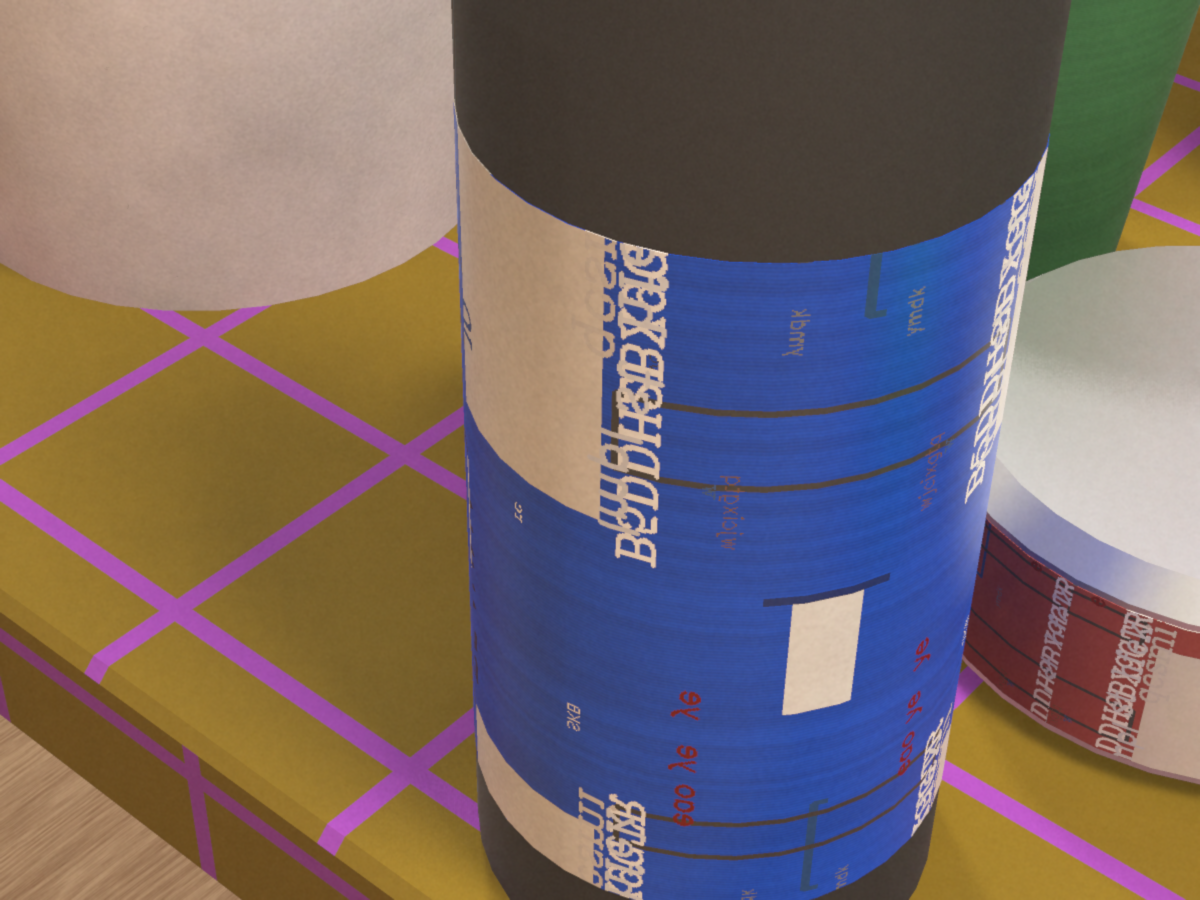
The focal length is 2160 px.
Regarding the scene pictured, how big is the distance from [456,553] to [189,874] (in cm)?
84.9

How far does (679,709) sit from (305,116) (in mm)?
148

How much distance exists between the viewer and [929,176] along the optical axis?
0.191 meters

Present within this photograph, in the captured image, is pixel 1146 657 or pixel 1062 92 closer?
pixel 1146 657

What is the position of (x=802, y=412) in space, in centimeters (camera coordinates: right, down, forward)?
(1.9, -0.4, 20.4)

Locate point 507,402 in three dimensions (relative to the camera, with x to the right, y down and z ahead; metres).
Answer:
(-0.009, -0.005, 0.219)

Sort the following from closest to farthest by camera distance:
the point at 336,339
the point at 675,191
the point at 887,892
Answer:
the point at 675,191 → the point at 887,892 → the point at 336,339

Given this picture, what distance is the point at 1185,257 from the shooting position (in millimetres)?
321

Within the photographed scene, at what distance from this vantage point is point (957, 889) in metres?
0.272

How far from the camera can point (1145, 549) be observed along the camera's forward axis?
27.0 centimetres

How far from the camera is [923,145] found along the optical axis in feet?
0.619

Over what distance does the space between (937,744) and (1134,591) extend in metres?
0.035

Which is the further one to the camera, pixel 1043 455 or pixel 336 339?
pixel 336 339

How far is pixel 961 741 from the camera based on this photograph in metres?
0.292

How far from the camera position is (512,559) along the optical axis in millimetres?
232

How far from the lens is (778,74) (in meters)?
0.181

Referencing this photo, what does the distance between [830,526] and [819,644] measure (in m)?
0.016

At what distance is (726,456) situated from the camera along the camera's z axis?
0.679 feet

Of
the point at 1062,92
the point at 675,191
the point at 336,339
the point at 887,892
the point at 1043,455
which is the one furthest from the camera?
the point at 336,339

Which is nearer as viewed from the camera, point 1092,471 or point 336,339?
point 1092,471

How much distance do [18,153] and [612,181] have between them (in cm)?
18.4

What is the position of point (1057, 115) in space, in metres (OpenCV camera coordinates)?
(0.071, -0.052, 0.332)
